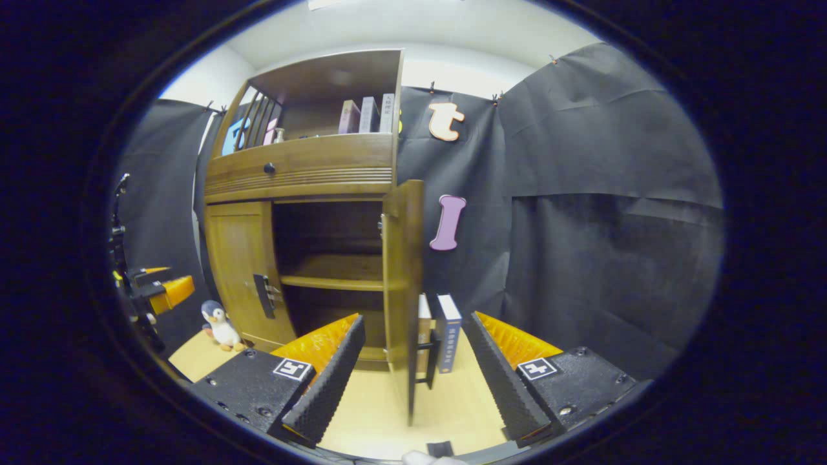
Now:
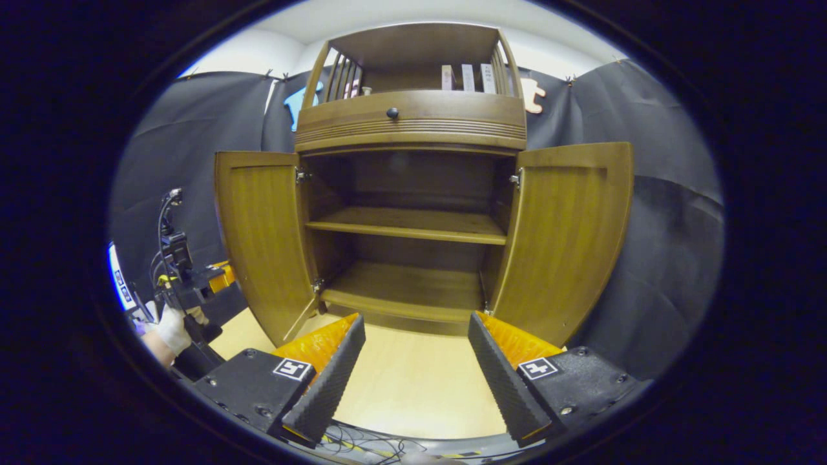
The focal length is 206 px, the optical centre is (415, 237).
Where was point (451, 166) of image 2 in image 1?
[352, 207]
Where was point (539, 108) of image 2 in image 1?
[455, 135]
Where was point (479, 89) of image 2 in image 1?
[375, 124]
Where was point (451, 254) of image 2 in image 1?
[361, 293]
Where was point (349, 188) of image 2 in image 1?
hidden
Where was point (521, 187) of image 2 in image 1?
[383, 233]
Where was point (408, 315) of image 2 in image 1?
hidden
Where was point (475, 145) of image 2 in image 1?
[338, 194]
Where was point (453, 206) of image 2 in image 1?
[356, 246]
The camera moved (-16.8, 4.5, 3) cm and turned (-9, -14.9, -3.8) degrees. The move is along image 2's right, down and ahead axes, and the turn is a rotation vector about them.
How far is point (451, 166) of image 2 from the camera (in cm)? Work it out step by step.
Match in image 1: (352, 207)
Lens distortion: too large to triangulate
Depth by eye: about 73.3 cm
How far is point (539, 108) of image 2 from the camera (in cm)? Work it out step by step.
Match in image 1: (455, 135)
Lens distortion: too large to triangulate
Depth by eye: about 72.2 cm
